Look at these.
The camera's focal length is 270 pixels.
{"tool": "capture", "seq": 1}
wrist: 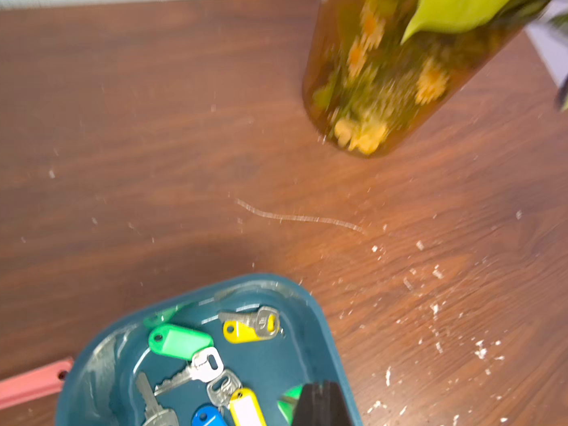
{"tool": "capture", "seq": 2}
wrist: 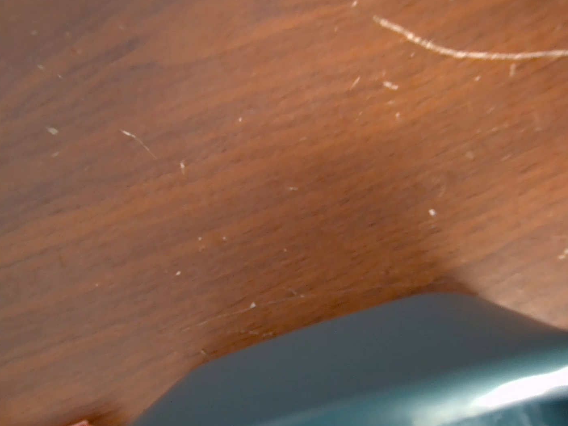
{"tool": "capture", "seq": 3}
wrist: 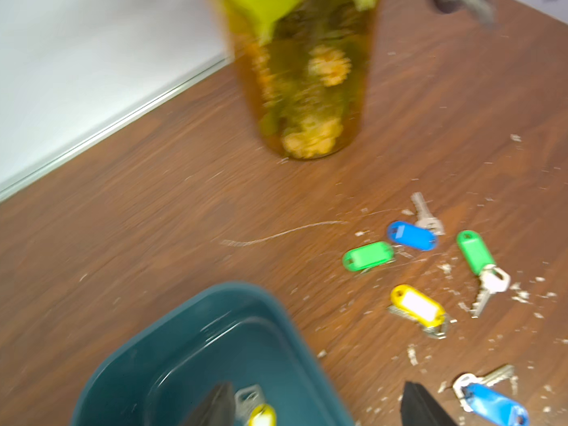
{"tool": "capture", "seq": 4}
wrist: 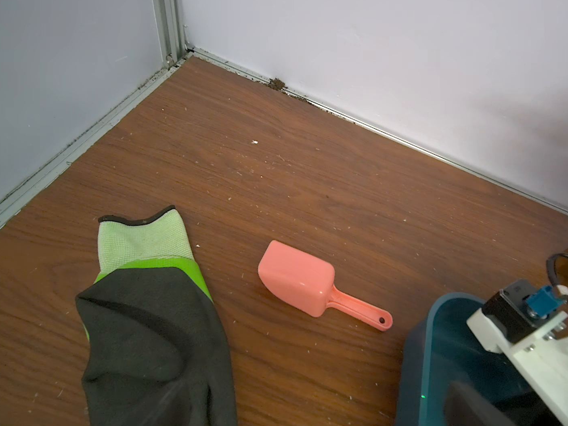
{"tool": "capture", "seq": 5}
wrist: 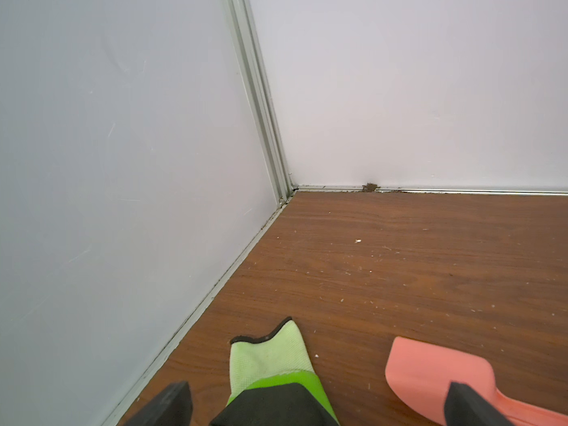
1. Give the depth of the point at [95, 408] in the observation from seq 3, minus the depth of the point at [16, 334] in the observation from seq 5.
-70 mm
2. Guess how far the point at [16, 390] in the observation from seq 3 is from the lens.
approx. 271 mm
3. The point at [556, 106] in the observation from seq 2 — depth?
approx. 81 mm
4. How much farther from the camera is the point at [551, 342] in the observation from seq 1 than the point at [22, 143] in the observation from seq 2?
180 mm
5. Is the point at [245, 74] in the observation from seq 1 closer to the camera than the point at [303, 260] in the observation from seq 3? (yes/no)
no
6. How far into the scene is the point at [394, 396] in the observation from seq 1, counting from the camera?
approx. 241 mm
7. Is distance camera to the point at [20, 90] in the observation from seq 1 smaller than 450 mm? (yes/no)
yes
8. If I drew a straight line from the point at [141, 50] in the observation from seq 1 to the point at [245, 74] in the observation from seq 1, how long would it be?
approx. 106 mm
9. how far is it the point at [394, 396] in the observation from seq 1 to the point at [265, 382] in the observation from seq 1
approx. 126 mm
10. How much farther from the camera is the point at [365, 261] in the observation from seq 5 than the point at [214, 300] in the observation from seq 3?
143 mm
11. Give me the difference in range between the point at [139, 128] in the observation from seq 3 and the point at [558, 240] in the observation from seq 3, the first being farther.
approx. 167 mm
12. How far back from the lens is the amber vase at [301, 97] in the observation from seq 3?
approx. 274 mm
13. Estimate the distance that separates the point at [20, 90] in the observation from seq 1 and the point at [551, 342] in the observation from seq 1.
approx. 612 mm
